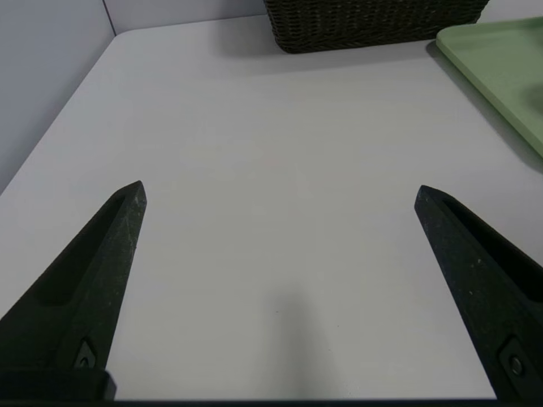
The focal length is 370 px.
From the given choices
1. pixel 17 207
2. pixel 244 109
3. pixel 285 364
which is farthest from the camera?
pixel 244 109

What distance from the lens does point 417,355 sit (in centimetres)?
18.2

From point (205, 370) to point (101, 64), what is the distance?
0.45m

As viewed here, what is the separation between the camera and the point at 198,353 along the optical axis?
189mm

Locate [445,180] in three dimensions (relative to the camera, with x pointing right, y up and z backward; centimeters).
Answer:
(12.6, 1.7, -27.0)

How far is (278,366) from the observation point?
0.18 m

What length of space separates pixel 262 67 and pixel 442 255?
37.2 cm

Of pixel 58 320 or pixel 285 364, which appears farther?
pixel 285 364

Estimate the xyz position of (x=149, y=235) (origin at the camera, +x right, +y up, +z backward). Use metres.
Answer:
(-0.086, -0.022, -0.251)

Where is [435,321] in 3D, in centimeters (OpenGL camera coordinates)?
(8.5, -6.2, -19.4)

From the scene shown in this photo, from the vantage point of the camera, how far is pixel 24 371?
58mm

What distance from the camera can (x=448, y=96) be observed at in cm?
35.4

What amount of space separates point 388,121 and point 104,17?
1.512 ft

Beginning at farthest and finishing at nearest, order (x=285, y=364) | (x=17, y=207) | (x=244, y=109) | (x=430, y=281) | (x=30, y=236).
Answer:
(x=244, y=109) > (x=17, y=207) > (x=30, y=236) > (x=430, y=281) > (x=285, y=364)

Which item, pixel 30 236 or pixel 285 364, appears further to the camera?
pixel 30 236

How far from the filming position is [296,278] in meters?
0.22

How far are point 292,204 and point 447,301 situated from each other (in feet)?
0.38

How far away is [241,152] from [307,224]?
101 millimetres

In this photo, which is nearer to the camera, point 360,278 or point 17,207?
point 360,278

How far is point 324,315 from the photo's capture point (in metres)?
0.20

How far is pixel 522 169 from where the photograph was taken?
273mm

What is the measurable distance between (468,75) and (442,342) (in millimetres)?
281

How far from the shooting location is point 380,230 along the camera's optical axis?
24.0cm
